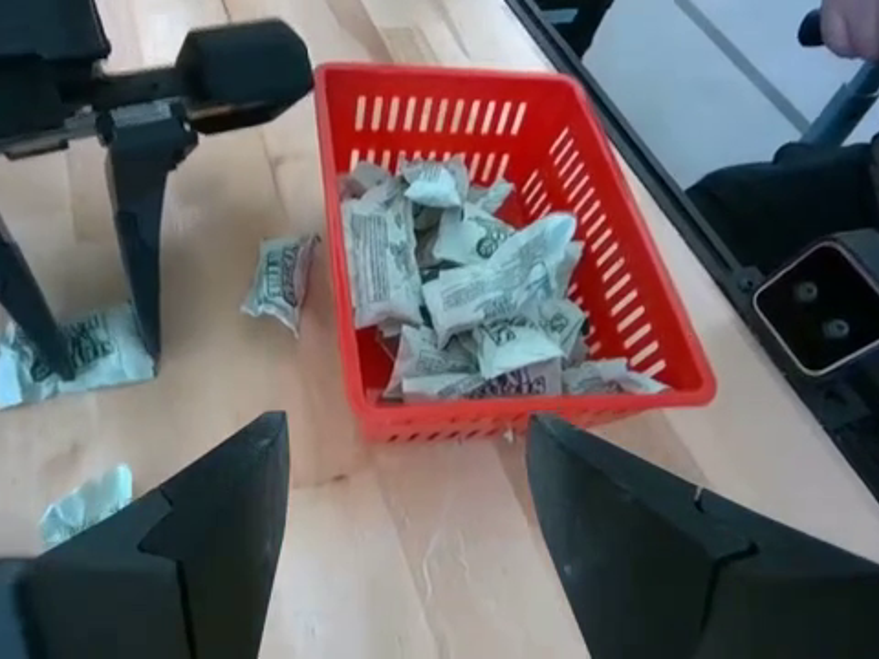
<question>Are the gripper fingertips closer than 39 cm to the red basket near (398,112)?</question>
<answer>yes</answer>
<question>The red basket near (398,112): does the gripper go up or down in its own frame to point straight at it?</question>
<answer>up</answer>
